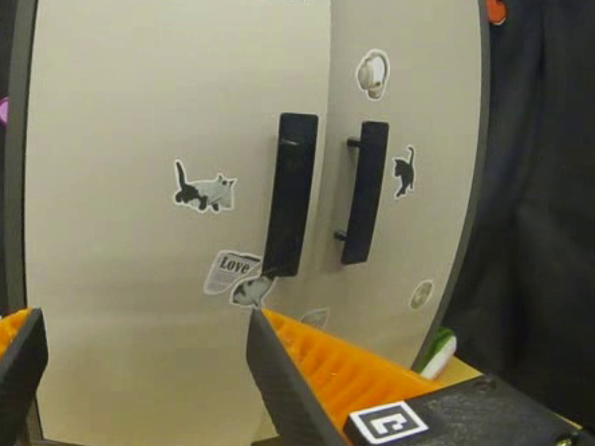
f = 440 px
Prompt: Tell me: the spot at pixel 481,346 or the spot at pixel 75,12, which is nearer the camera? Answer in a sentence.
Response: Of the two, the spot at pixel 481,346 and the spot at pixel 75,12, the one nearest the camera is the spot at pixel 75,12.

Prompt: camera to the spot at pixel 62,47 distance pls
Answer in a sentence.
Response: Seen from the camera, the spot at pixel 62,47 lies at a depth of 26.0 centimeters.

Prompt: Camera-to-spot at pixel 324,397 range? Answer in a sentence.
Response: From where the picture was taken, the spot at pixel 324,397 is about 10.8 centimeters away.

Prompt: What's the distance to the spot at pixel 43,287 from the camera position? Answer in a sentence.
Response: Judging by eye, the spot at pixel 43,287 is 31.6 centimeters from the camera.

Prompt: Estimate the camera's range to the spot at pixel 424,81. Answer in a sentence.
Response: Looking through the camera, the spot at pixel 424,81 is about 41.1 centimeters away.

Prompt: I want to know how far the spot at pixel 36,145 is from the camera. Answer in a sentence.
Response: The camera sees the spot at pixel 36,145 at a depth of 27.8 centimeters.

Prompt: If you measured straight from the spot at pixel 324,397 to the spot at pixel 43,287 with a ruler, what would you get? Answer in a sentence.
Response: The Euclidean distance from the spot at pixel 324,397 to the spot at pixel 43,287 measures 30.1 centimeters.

